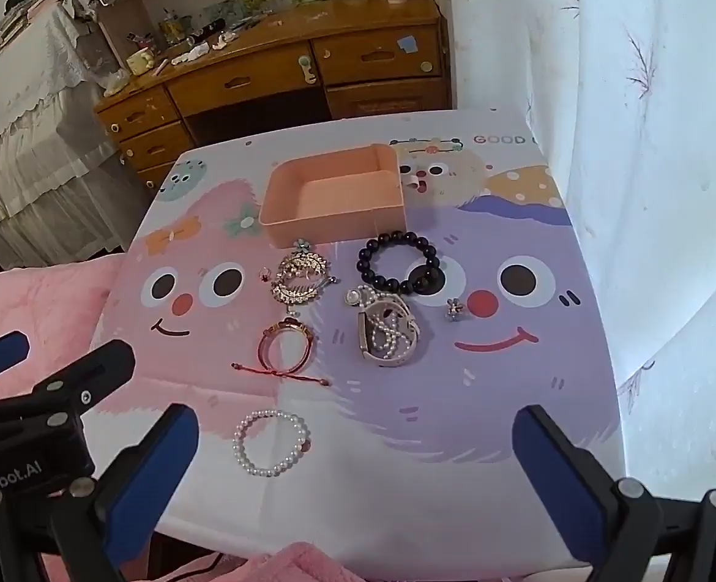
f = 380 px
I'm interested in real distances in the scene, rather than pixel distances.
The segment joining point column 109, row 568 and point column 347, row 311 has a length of 366 mm.
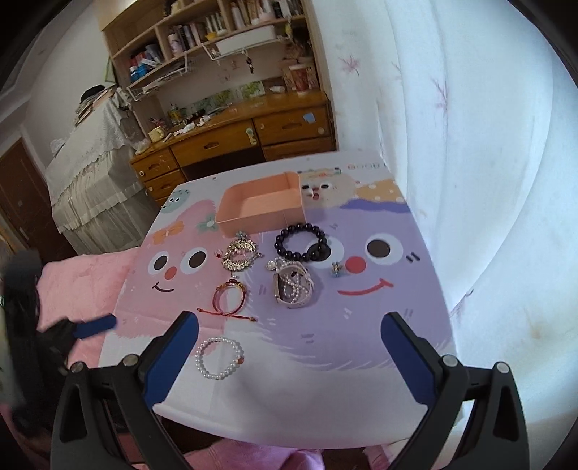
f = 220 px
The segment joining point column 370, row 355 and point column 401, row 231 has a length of 225 mm.
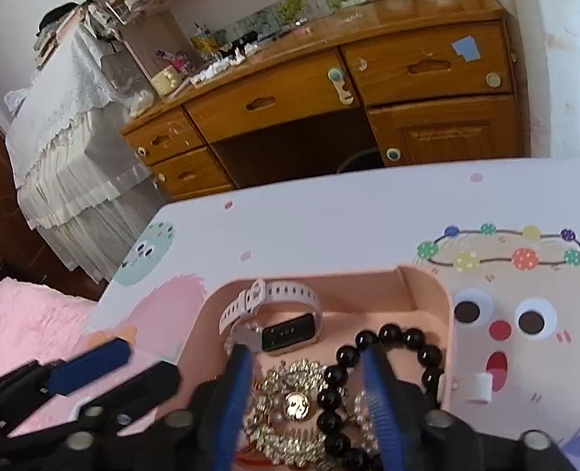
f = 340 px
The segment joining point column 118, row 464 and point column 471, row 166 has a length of 340 mm.
